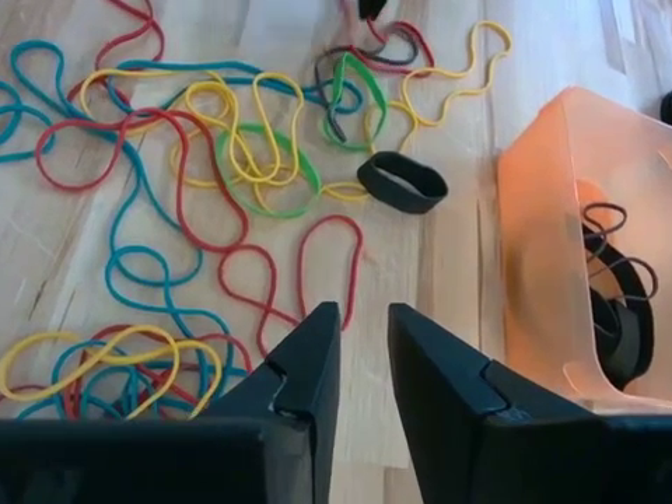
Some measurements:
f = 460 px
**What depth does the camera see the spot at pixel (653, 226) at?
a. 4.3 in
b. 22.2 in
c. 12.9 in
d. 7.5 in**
c

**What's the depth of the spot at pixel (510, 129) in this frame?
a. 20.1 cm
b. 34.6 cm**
b

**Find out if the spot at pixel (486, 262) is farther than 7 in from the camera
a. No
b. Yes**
b

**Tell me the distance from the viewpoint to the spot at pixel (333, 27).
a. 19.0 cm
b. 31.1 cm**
b

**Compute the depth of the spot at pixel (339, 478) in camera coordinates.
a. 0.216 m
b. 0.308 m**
a

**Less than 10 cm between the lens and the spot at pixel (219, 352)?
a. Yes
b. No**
b

